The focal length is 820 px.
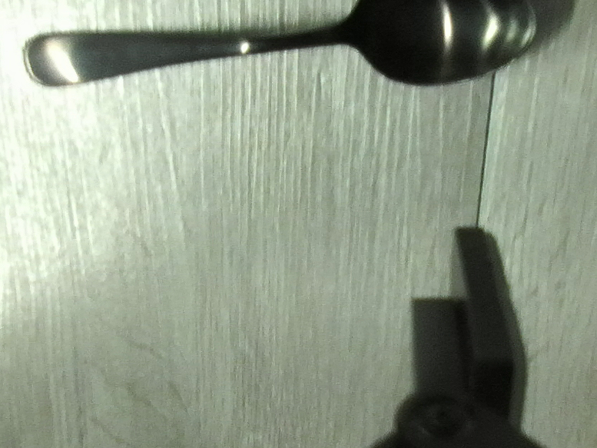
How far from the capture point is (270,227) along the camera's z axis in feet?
1.12

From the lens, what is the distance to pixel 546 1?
0.28m

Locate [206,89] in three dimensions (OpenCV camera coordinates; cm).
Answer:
(-3.4, -5.1, 32.6)

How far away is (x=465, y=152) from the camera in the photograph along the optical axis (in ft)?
1.01

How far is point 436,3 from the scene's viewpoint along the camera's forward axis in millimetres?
270

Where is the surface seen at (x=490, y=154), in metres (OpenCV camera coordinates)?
(0.072, -0.026, 0.305)

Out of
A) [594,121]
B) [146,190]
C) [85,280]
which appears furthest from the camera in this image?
[85,280]

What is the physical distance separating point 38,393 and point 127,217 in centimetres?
11.0

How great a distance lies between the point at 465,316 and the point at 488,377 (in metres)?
0.01

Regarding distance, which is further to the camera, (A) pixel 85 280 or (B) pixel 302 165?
(A) pixel 85 280

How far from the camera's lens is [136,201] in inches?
13.91

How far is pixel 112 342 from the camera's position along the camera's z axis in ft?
1.26

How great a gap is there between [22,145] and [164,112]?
0.215 feet

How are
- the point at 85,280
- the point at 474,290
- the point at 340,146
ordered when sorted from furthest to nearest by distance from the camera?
the point at 85,280
the point at 340,146
the point at 474,290

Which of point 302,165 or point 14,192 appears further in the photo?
point 14,192

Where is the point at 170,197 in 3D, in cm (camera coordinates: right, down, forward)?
(-5.1, -1.0, 34.8)

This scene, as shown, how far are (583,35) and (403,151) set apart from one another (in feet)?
0.25

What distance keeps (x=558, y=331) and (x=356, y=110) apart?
0.12 meters

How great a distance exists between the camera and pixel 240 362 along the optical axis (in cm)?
37.1

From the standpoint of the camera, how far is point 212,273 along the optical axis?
0.36 metres

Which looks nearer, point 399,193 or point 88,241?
point 399,193

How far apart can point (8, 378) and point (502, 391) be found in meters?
0.34

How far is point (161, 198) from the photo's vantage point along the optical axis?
350 millimetres
